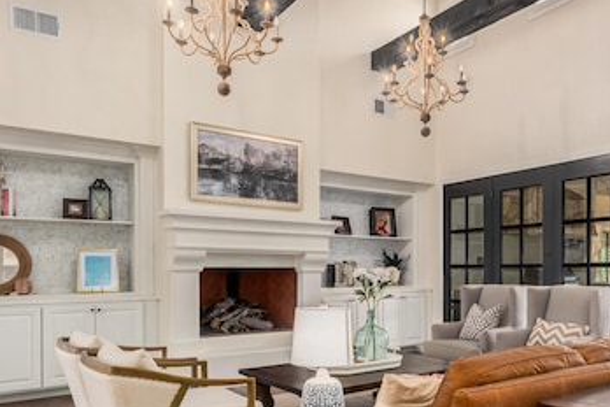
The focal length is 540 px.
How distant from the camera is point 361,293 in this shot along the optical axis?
12.4ft

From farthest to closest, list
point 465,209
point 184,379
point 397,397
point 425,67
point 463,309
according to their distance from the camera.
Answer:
point 465,209 > point 463,309 > point 425,67 > point 184,379 > point 397,397

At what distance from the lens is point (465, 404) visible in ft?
5.06

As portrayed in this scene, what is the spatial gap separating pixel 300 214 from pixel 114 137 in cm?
198

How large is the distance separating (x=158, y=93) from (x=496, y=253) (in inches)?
163

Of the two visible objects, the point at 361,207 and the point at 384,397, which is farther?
the point at 361,207

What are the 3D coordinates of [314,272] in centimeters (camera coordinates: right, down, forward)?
(13, 79, 605)

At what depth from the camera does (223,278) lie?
6345mm

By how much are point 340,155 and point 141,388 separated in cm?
461

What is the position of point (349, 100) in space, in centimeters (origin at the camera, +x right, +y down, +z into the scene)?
(58, -124, 681)

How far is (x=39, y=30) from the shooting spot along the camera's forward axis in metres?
5.15

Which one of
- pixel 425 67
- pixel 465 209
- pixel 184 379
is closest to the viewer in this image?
pixel 184 379

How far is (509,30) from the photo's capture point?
21.1 ft

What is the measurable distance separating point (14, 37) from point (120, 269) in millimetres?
2236

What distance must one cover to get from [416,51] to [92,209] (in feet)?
11.6

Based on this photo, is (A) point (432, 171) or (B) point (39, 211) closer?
(B) point (39, 211)

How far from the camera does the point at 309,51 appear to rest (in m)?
6.26

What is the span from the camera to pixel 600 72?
5.36 m

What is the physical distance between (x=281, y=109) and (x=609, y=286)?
382 centimetres

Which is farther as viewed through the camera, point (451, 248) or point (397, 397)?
point (451, 248)

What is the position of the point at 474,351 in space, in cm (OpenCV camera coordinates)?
(157, 137, 474)

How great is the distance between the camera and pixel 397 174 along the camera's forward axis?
7043 millimetres

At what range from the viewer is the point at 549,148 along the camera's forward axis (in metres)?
5.80
